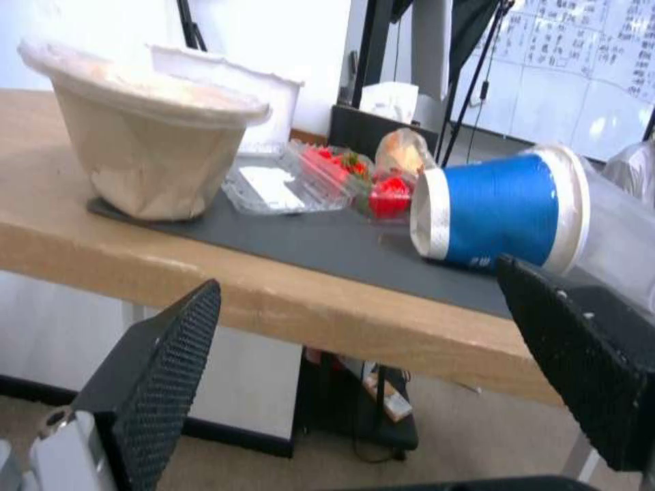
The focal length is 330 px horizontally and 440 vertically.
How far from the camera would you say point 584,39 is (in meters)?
2.337

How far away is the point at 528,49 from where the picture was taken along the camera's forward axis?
2.353 metres

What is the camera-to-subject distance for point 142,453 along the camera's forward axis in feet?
0.234

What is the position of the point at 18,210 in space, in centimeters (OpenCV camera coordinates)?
(-18.0, -1.8, 19.0)

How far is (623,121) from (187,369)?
10.976ft

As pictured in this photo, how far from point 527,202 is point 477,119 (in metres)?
2.510

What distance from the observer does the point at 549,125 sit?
2.471 metres

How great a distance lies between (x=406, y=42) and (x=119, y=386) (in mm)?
2661

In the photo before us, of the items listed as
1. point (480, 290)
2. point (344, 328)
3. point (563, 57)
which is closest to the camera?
point (344, 328)

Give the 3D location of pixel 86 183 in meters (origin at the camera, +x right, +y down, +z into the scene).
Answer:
(-0.180, -0.038, 0.243)

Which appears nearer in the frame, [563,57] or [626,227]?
[626,227]

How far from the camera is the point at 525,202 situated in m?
0.244

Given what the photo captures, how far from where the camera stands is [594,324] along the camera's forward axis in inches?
3.01

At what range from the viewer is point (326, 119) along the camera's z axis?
74.8 centimetres

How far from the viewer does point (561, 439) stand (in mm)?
1389

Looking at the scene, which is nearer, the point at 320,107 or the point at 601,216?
the point at 601,216

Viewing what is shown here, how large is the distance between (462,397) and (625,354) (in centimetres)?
156.8

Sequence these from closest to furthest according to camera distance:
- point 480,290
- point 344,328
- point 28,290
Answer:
point 344,328 → point 480,290 → point 28,290

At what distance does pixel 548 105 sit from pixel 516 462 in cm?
207.0

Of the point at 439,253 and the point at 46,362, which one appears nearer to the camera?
the point at 439,253

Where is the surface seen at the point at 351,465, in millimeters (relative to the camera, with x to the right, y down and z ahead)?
(72, 512, 1059)

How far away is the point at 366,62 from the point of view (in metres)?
0.912

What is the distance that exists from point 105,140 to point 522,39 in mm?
2839
